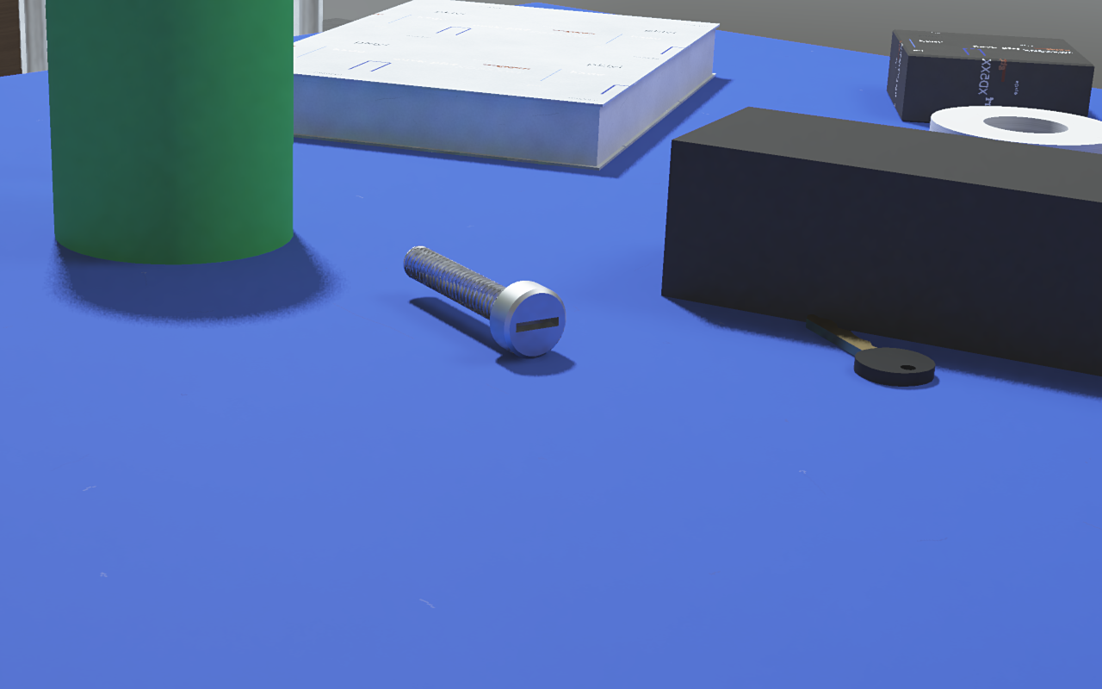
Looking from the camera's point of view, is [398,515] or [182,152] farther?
[182,152]

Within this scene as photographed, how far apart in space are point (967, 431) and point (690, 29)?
45.2 cm

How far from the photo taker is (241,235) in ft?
1.82

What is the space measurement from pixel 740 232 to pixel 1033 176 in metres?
0.08

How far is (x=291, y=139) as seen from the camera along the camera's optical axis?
22.43 inches

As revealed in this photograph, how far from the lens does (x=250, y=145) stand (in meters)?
0.55

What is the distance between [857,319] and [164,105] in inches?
8.09

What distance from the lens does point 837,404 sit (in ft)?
1.50

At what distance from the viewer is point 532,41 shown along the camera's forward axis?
0.81m

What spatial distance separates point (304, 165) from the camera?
0.68 meters

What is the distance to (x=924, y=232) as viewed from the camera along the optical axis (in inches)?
19.65

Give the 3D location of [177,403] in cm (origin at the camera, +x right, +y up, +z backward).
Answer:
(-8.8, -1.4, -43.8)

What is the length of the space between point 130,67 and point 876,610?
0.933 ft

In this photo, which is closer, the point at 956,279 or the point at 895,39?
the point at 956,279

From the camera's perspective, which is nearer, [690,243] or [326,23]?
[690,243]

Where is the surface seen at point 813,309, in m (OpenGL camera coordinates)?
(0.073, 0.010, -0.519)

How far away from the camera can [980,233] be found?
1.616ft
